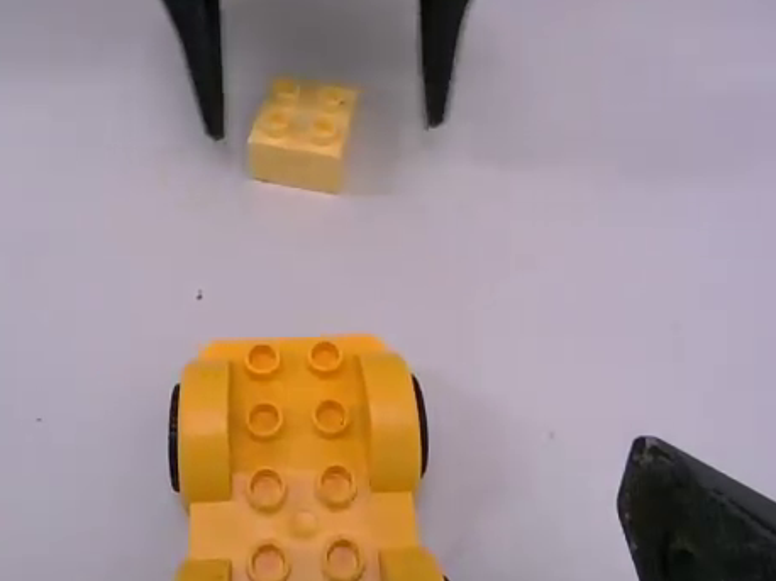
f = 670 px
What's the left-right, up-down, front-back correction to get the jaws on the studded yellow plastic block @ (302,126) in mm? No need to be exact. Use a full sentence.
=> In the tool frame, the studded yellow plastic block @ (302,126) is offset from the fingertips by 1 millimeter to the right, 7 millimeters up and 152 millimeters forward.
